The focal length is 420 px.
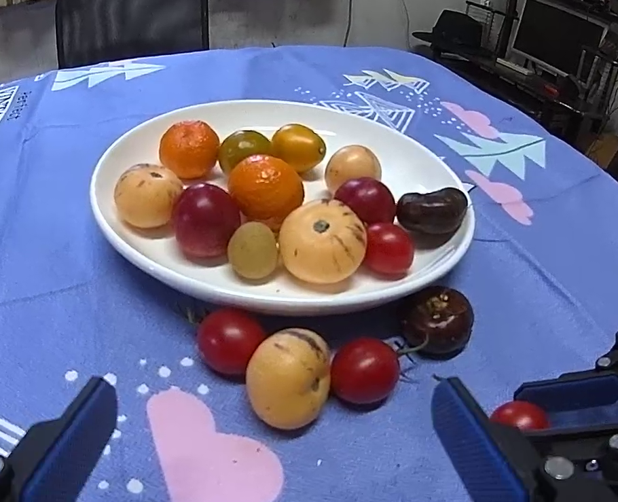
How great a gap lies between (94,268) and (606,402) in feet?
0.932

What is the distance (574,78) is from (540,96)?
0.164 m

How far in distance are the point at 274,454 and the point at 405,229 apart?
0.156 meters

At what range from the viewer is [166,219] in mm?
231

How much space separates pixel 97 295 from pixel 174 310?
0.151ft

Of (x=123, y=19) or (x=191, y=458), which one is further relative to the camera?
(x=123, y=19)

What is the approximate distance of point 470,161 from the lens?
406mm

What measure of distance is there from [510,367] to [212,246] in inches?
6.99

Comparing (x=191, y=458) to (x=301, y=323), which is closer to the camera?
(x=191, y=458)

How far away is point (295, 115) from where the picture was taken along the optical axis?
0.368 m

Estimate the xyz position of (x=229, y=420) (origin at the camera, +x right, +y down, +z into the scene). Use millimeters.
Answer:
(-33, 73, 167)

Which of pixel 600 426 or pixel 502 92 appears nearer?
pixel 600 426

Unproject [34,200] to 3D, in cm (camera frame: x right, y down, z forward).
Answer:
(-20.5, -4.0, 26.3)

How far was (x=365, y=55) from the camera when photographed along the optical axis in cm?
63.2

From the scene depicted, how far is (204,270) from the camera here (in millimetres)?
223

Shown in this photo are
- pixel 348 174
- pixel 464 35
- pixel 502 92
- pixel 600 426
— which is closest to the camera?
pixel 600 426

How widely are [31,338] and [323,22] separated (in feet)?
4.974

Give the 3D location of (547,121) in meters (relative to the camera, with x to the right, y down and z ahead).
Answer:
(0.773, -0.414, 1.136)

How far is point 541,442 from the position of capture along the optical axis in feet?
0.444

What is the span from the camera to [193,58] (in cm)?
54.6

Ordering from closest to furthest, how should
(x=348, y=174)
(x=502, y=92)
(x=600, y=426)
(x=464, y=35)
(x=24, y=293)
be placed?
(x=600, y=426), (x=24, y=293), (x=348, y=174), (x=502, y=92), (x=464, y=35)

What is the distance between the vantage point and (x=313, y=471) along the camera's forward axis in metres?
0.154

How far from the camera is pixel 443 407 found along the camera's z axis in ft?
0.354
